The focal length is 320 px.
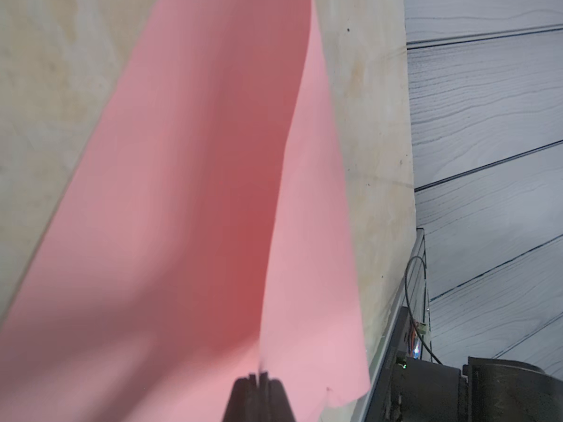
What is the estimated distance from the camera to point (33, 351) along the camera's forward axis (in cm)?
6.6

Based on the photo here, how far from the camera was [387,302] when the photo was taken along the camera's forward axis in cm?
38.5

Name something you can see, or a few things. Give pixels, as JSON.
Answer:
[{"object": "paper", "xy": [178, 203]}]

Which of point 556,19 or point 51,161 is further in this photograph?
point 556,19

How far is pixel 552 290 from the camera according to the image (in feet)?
1.85

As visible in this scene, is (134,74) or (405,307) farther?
(405,307)

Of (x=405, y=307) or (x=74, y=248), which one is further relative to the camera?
(x=405, y=307)

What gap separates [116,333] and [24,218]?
3.6 cm

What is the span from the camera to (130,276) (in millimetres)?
84

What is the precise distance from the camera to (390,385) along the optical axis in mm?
327

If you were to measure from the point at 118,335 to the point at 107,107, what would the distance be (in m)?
0.06

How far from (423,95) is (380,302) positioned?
0.34 m

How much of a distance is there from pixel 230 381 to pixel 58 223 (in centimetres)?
8.7

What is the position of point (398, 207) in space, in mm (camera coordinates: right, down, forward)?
(153, -4, 440)

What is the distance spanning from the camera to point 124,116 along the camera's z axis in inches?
3.22

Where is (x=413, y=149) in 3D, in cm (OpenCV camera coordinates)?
(22.1, -9.7, 56.3)

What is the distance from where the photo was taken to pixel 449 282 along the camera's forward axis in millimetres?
626

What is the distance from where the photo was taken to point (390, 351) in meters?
0.35
